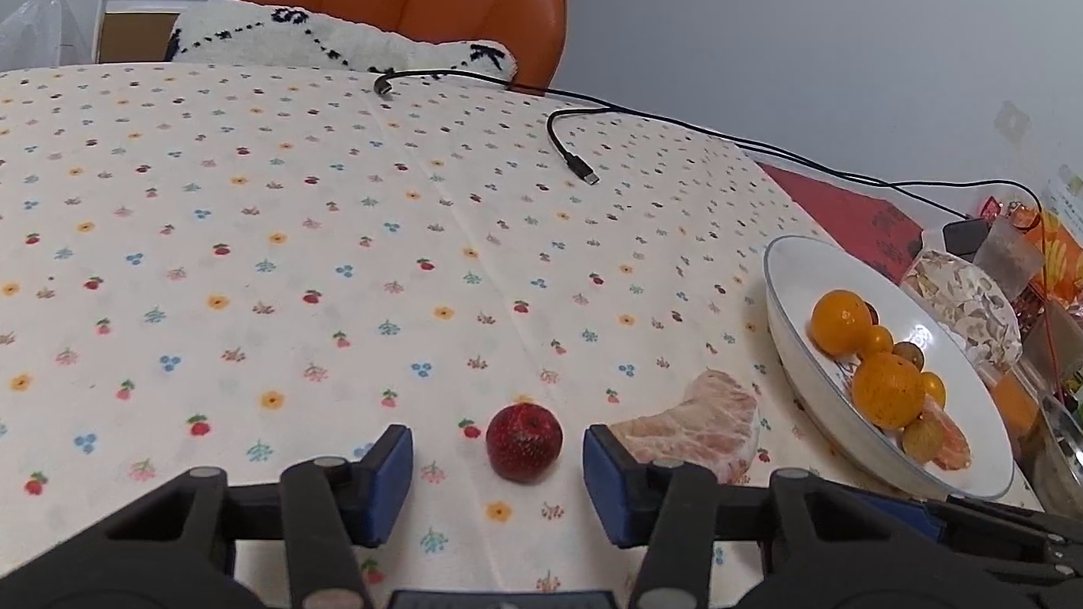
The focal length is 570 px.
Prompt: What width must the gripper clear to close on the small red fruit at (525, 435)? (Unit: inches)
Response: 0.9 inches

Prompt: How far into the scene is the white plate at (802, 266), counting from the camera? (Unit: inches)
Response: 12.7 inches

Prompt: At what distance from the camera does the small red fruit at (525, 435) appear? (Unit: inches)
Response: 6.8 inches

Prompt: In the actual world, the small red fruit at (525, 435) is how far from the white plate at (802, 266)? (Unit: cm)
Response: 24.3 centimetres

